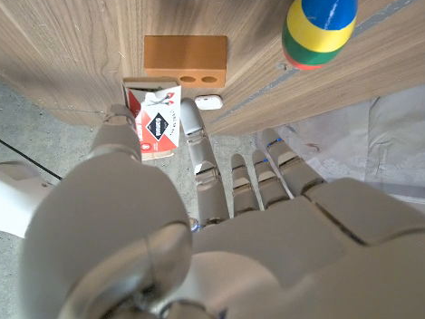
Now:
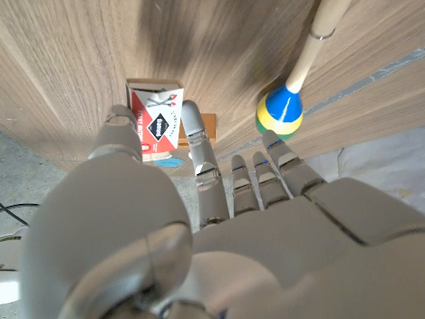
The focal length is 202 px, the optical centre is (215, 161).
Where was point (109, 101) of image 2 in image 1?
[86, 11]
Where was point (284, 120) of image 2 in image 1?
[329, 25]
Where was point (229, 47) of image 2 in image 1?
out of view
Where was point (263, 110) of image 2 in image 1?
[297, 14]
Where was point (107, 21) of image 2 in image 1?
out of view
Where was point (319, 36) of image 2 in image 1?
out of view
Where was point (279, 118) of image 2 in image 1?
[322, 23]
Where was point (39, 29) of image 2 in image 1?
out of view
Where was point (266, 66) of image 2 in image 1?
out of view
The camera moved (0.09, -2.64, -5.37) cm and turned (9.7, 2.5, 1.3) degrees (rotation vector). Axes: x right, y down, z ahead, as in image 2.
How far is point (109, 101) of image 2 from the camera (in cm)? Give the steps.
In image 1: (86, 11)
Lens distortion: small, but non-square pixels can throw off triangulation
Depth by eye: about 27.1 cm
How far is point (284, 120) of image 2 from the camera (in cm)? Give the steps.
In image 1: (329, 25)
Lens distortion: small, but non-square pixels can throw off triangulation
Depth by eye: about 22.7 cm
